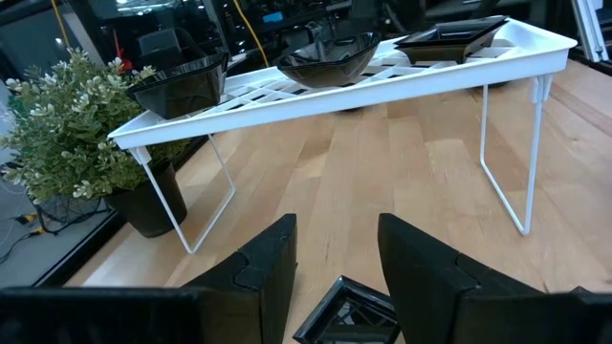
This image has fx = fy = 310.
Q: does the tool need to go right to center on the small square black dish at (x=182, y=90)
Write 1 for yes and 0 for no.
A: 0
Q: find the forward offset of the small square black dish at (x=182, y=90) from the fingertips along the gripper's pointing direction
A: 18.5 centimeters.
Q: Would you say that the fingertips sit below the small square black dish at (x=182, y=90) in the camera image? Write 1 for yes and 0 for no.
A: 1.
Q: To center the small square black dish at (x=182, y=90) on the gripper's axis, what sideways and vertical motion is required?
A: 12.3 centimeters to the left, 3.3 centimeters up.
